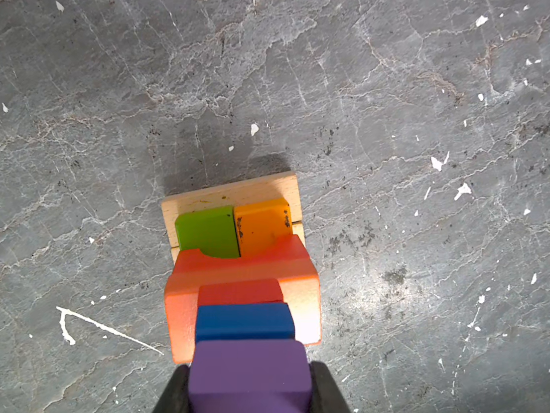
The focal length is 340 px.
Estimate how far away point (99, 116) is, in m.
0.182
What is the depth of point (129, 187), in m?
0.191
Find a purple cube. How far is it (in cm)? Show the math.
Pixel: (250, 380)
Edge pixels: (193, 409), (308, 407)
Span in the image = √((308 - 193)² + (409 - 407)²) = 115 px
Real span ≈ 2.8 cm
Distance = focal length × real span / span in the image = 340 × 2.8 / 115 = 8.3 cm
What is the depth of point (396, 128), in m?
0.195
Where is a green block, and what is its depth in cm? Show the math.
Pixel: (204, 228)
Edge pixels: (178, 239), (235, 231)
Span in the image = √((235 - 178)² + (239 - 231)²) = 58 px
Real span ≈ 2.9 cm
Distance = focal length × real span / span in the image = 340 × 2.9 / 58 = 17.0 cm
